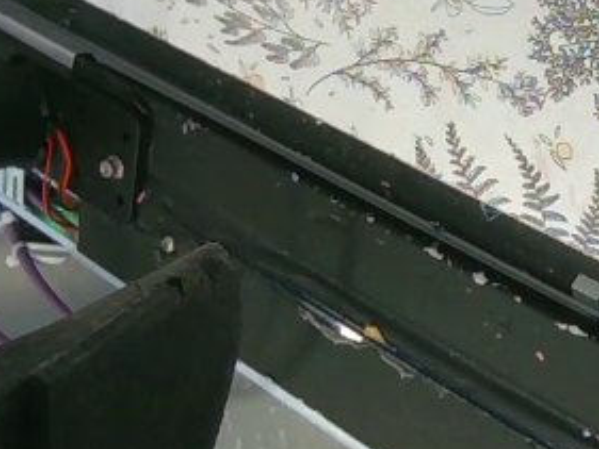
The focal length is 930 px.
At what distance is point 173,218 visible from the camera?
54.2 cm

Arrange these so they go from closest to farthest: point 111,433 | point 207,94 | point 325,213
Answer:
point 111,433, point 325,213, point 207,94

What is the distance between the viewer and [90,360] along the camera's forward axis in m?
0.106

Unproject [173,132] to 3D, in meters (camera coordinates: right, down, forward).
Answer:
(-0.065, -0.051, 0.525)

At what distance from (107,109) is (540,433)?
0.976ft

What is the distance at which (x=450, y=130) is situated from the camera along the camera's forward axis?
402 millimetres

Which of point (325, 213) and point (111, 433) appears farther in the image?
point (325, 213)

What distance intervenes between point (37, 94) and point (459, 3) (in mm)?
289

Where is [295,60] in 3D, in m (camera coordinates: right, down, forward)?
(-0.001, -0.080, 0.453)

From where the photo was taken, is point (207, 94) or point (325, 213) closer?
point (325, 213)

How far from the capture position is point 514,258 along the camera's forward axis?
1.308 ft

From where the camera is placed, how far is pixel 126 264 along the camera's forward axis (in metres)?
0.585

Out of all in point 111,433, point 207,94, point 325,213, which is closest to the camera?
point 111,433

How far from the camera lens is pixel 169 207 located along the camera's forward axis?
542 millimetres

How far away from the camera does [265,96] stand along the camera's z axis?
1.563 ft

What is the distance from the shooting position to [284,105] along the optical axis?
469mm

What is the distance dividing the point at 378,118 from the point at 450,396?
0.135 m

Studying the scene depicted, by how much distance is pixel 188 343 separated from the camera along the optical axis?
0.435 feet

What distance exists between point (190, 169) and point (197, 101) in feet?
0.124

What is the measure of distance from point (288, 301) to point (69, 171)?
172 millimetres

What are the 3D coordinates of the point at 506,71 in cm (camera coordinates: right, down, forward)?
(8.6, -6.4, 37.5)

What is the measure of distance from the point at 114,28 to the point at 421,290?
0.237 meters
